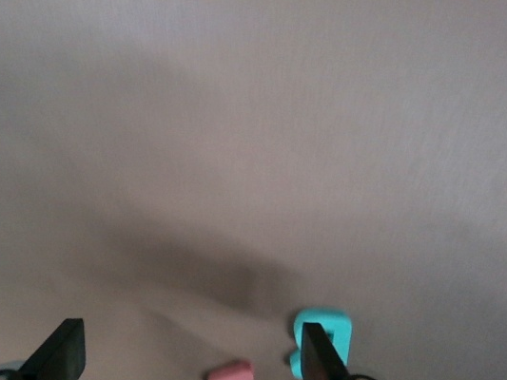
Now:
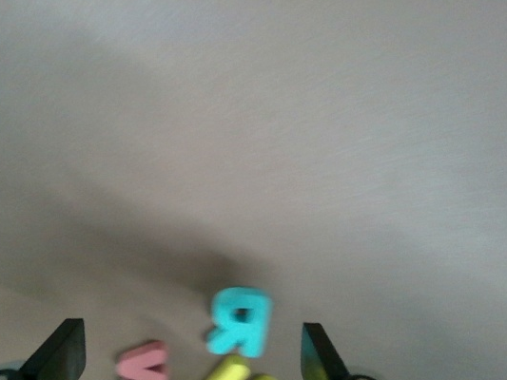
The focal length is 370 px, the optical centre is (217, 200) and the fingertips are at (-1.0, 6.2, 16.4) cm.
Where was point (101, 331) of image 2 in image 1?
[188, 352]
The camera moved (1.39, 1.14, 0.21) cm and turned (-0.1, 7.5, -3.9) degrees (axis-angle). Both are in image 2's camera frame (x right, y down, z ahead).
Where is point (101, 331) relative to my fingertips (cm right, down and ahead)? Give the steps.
Match in image 1: (188, 352)
Lens distortion: small
Corrected for the turn = (188, 352) rotated by (0.1, -7.5, 3.9) degrees = (128, 350)
Disparity in x = 128 − 101 = 27 px
Pixels from centre = 128 − 217 = -89 px
Depth = (focal length × move right − pixels from centre × move ahead) / disparity = (370 × 1.39 − (-89) × 0.21) / 27 = (514.3 − (-18.69)) / 27 = 532.99 / 27 = 19.7 cm
Right of the camera = (x − centre x) × depth / focal length = (101 − 217) × 19.7 / 370 = -6.2 cm
Down from the camera = (y − centre y) × depth / focal length = (331 − 200) × 19.7 / 370 = 7.0 cm
From the fingertips = (right, down, depth) − fingertips = (-6.2, 7.0, 19.7) − (-1.0, 6.2, 16.4) = (-5.2, 0.8, 3.3) cm
Between the fingers? no
